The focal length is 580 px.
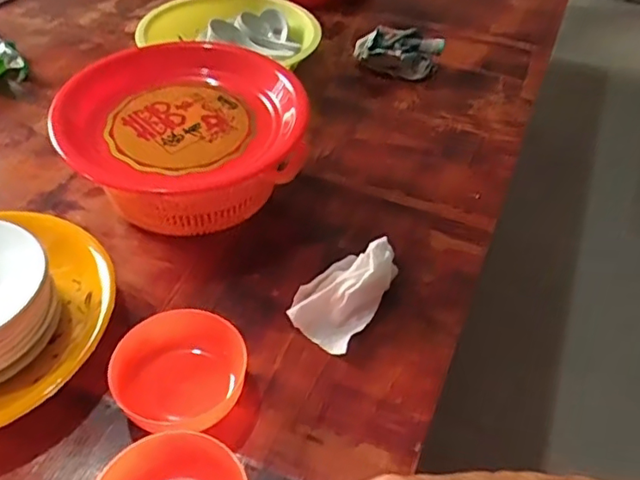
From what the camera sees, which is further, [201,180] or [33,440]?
[201,180]

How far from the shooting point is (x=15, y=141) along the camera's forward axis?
0.721 meters

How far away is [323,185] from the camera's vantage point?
670mm

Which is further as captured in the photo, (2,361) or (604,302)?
(604,302)

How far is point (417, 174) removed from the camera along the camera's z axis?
2.301ft

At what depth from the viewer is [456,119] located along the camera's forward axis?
31.35 inches

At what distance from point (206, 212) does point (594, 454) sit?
1.763m

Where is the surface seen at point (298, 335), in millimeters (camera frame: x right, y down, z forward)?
(-20, 86, 525)

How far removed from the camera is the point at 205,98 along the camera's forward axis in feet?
2.137

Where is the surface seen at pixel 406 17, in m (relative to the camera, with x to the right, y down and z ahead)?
(0.145, -0.373, 0.975)

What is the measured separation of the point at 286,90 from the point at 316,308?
0.835 ft

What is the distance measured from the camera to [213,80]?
0.662 metres

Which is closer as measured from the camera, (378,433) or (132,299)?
(378,433)

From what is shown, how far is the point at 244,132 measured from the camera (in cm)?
61.8

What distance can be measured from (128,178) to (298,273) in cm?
18.9

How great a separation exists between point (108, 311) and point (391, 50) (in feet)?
1.849

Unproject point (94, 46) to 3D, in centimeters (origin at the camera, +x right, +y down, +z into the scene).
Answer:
(-35.1, -30.1, 90.3)

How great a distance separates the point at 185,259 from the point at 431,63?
0.485 m

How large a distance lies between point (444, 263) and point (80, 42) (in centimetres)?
70.3

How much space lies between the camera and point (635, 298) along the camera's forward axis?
175.5 centimetres

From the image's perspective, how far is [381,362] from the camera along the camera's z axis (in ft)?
1.663

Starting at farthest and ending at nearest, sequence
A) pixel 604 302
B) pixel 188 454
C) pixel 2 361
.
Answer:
pixel 604 302 → pixel 2 361 → pixel 188 454

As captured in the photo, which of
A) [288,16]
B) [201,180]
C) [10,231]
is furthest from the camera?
[288,16]
